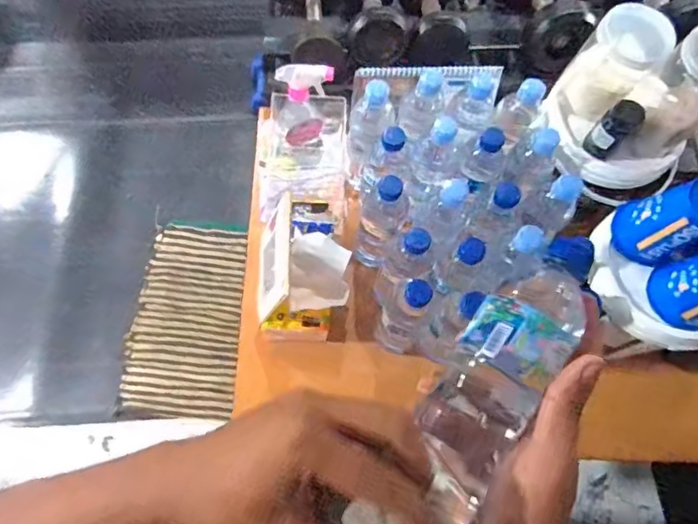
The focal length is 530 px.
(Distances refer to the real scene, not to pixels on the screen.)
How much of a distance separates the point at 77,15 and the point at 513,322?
262.0cm

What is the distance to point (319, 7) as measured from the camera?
40.44 inches

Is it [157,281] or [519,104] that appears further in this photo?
[157,281]

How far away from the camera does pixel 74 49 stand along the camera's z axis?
2.254 m

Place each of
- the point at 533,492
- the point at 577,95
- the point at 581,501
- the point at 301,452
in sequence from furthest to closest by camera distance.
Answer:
the point at 581,501 > the point at 577,95 > the point at 533,492 > the point at 301,452

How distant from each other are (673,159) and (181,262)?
1415mm

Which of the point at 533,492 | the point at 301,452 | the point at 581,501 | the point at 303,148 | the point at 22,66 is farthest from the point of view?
the point at 22,66

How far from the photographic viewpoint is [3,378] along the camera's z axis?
165.4cm

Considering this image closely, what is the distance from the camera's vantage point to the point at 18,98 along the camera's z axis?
2146mm

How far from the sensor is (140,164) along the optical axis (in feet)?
6.421

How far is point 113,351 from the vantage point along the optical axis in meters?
1.661

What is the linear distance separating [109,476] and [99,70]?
2.378 meters

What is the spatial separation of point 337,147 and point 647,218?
0.522 metres

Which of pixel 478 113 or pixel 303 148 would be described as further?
pixel 303 148

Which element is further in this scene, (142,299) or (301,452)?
(142,299)

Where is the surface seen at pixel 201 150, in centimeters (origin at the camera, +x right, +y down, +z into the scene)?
(-55.8, -42.5, 196.8)

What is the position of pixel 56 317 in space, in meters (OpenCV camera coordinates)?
(-0.910, 0.171, 1.607)

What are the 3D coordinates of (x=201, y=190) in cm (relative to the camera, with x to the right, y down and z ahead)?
(-55.3, -26.7, 194.4)

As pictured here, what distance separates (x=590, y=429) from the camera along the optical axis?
39.09 inches

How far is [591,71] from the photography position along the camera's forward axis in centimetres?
75.0

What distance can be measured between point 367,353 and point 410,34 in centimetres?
55.6

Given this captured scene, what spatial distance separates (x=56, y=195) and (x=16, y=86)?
0.597m

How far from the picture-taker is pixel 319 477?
257 millimetres
